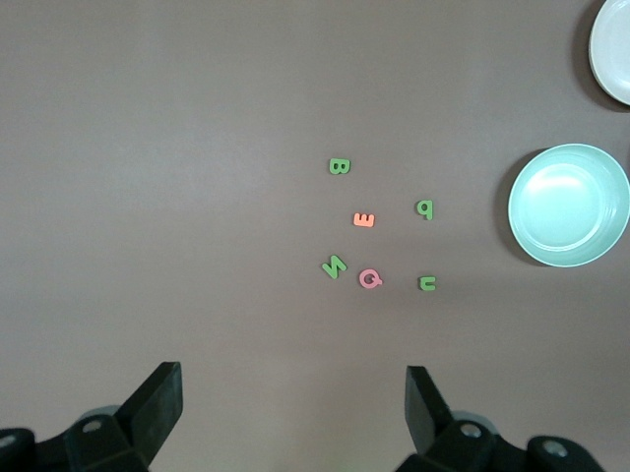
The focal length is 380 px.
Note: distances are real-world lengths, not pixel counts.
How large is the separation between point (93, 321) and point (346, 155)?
515 mm

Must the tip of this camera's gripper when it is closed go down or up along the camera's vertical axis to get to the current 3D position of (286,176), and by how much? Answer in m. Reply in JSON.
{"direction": "up", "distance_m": 0.167}

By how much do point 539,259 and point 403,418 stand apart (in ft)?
1.18

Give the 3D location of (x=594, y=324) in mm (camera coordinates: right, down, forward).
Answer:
(479, 148, 657)

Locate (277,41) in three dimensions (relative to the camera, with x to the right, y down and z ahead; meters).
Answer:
(-0.065, -0.314, 0.600)

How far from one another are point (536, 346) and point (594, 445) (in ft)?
0.72

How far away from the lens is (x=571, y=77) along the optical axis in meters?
0.61

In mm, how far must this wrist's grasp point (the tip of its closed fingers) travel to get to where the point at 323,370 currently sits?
527

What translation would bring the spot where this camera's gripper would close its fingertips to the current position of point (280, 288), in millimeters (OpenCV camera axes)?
(-54, 20, 482)

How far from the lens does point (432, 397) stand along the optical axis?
0.402ft

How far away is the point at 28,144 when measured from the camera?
616 millimetres

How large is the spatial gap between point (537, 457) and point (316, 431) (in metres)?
0.66

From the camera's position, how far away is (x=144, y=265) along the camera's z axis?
2.102 feet

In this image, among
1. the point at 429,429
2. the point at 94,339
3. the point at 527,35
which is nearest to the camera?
the point at 429,429

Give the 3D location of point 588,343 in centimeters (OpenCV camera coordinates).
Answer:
(47.2, 18.1, 66.1)

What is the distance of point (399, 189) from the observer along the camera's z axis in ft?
2.06

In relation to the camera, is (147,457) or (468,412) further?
(468,412)

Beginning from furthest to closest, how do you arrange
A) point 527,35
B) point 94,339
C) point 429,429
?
point 94,339, point 527,35, point 429,429

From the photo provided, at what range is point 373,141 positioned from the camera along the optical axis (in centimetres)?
61.9

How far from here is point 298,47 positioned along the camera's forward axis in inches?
23.66

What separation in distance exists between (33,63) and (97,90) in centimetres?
10.6

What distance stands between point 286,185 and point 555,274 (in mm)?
481

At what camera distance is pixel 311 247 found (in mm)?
639

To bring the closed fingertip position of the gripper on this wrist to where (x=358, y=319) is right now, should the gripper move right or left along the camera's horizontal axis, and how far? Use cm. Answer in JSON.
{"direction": "right", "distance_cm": 8.0}

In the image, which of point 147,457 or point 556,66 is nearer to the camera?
point 147,457

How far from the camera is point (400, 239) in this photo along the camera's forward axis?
0.64m

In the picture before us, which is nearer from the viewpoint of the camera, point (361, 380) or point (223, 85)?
point (223, 85)
